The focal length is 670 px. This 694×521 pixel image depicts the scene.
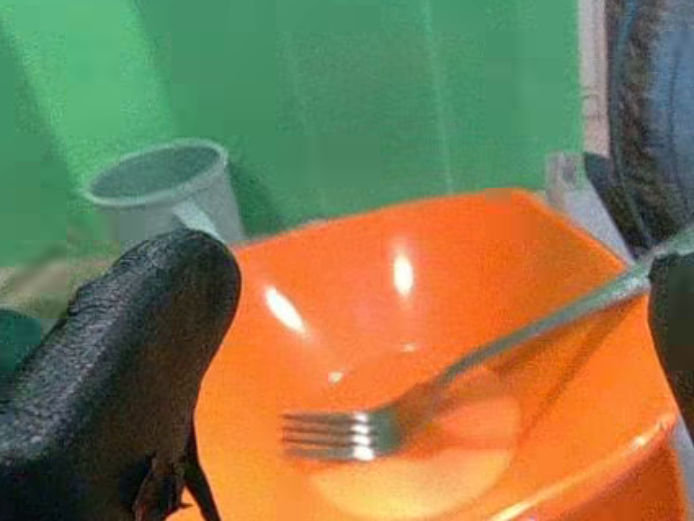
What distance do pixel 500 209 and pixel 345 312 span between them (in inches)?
3.16

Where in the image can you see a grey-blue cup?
(169, 191)

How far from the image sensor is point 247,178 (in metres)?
0.41

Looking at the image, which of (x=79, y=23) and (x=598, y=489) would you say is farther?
(x=79, y=23)

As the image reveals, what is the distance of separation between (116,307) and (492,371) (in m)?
0.22

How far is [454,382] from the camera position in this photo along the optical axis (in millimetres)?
274

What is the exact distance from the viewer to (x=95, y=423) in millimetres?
64

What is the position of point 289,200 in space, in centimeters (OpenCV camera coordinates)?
(-3.5, -3.8, 41.8)

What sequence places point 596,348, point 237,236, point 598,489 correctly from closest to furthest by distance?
point 598,489 → point 596,348 → point 237,236

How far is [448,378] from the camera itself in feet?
0.88

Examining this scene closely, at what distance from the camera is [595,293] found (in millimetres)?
242

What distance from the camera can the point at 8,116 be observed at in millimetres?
404

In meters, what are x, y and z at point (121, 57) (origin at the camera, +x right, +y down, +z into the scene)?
(-0.128, -0.115, 0.380)

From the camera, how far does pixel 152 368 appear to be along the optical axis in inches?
2.92

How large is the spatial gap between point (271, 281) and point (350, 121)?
139 millimetres

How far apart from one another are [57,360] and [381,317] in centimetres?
23.2

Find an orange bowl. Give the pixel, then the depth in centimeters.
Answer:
[430, 472], 24.9 centimeters

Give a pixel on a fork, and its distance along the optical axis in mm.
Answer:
[369,433], 262 mm

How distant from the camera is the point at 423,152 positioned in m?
0.39

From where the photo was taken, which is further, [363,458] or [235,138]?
[235,138]
